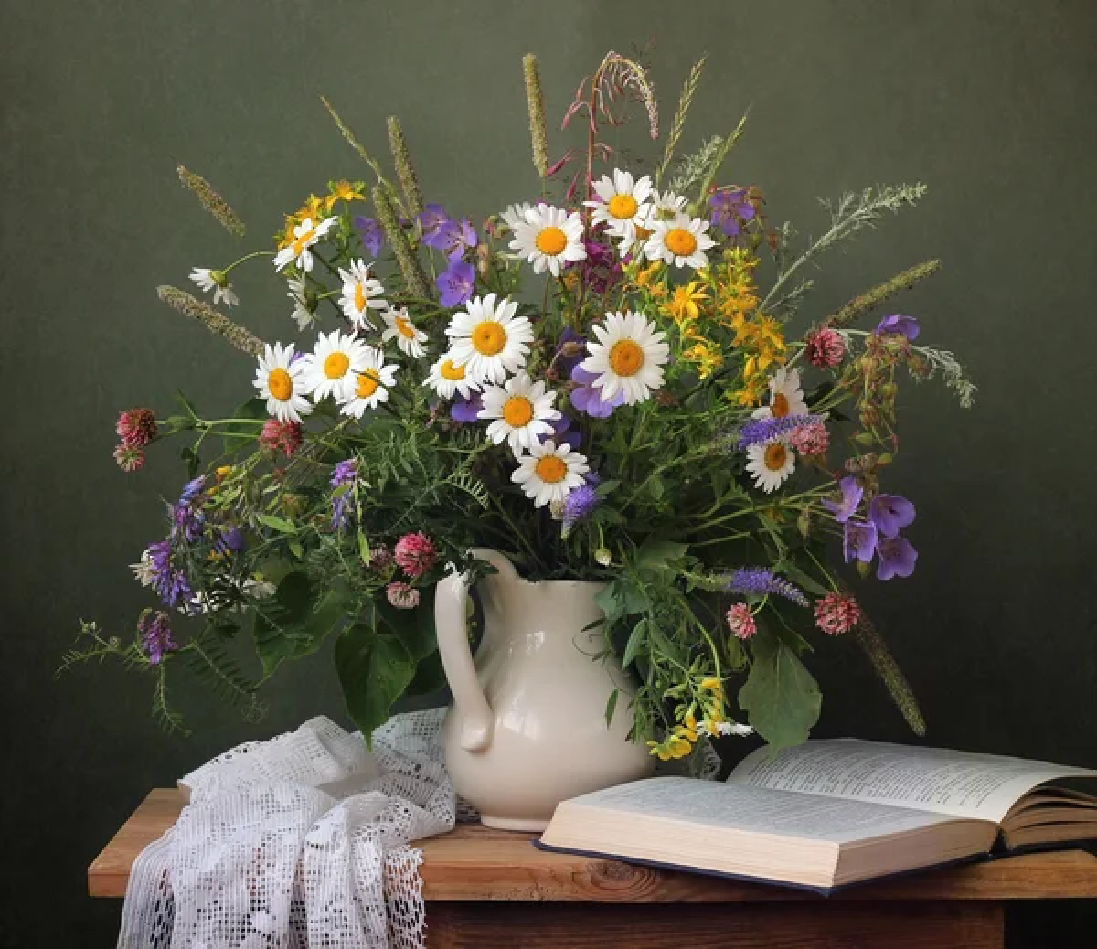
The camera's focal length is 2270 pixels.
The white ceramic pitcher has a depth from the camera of 1.2 meters.
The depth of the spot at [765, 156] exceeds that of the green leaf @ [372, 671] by 0.3 meters.
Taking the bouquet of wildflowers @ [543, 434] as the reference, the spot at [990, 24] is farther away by 0.4 meters.
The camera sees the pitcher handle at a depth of 1.2 meters.
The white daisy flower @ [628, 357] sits 1.2 meters from the camera.
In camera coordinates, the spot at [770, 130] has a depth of 1.5 meters.
